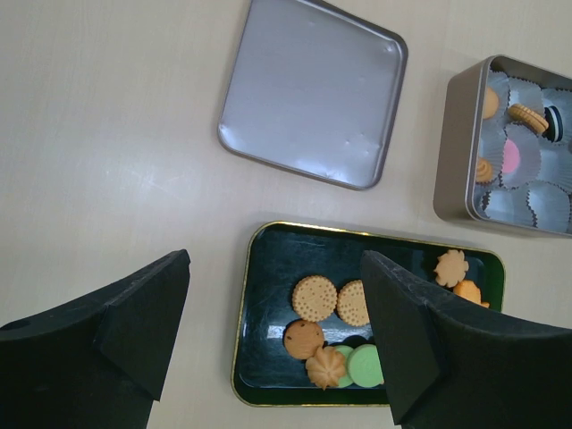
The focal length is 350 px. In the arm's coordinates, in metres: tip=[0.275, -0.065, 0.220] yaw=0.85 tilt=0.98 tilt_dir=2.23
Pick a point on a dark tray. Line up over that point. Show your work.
Dark tray: at (287, 252)
Going straight down, the gripper lands at: (227, 248)
Gap right in the image ≈ 0.062 m
Gap up in the image ≈ -0.004 m
Image right, in the arm's axes = (cos(yaw), sin(yaw)) = (cos(0.85), sin(0.85)) = (0.660, 0.751)
Image up, in the arm's axes = (-sin(yaw), cos(yaw)) = (-0.751, 0.660)
Move = gap right · image right + gap up · image up = 0.062 · (0.660, 0.751) + (-0.004) · (-0.751, 0.660) = (0.044, 0.044) m
Goal = tip + move = (0.275, -0.065) + (0.044, 0.044) = (0.319, -0.021) m
Distance to move = √(0.044² + 0.044²) = 0.062 m
Lined up before the move (within 0.02 m)? 0.062 ≥ 0.02, so no
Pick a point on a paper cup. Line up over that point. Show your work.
Paper cup: at (549, 201)
Going straight down, the gripper lands at: (227, 248)
Gap right in the image ≈ 0.393 m
Gap up in the image ≈ 0.053 m
Image right, in the arm's axes = (cos(yaw), sin(yaw)) = (cos(0.85), sin(0.85)) = (0.660, 0.751)
Image up, in the arm's axes = (-sin(yaw), cos(yaw)) = (-0.751, 0.660)
Move = gap right · image right + gap up · image up = 0.393 · (0.660, 0.751) + 0.053 · (-0.751, 0.660) = (0.220, 0.330) m
Goal = tip + move = (0.275, -0.065) + (0.220, 0.330) = (0.495, 0.265) m
Distance to move = √(0.220² + 0.330²) = 0.397 m
Lined up before the move (within 0.02 m)? 0.397 ≥ 0.02, so no
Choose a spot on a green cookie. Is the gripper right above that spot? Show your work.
Green cookie: at (364, 366)
Going straight down, the gripper lands at: (227, 248)
Gap right in the image ≈ 0.141 m
Gap up in the image ≈ -0.125 m
Image right, in the arm's axes = (cos(yaw), sin(yaw)) = (cos(0.85), sin(0.85)) = (0.660, 0.751)
Image up, in the arm's axes = (-sin(yaw), cos(yaw)) = (-0.751, 0.660)
Move = gap right · image right + gap up · image up = 0.141 · (0.660, 0.751) + (-0.125) · (-0.751, 0.660) = (0.187, 0.023) m
Goal = tip + move = (0.275, -0.065) + (0.187, 0.023) = (0.462, -0.042) m
Distance to move = √(0.187² + 0.023²) = 0.188 m
Lined up (within 0.02 m)? 0.188 ≥ 0.02, so no
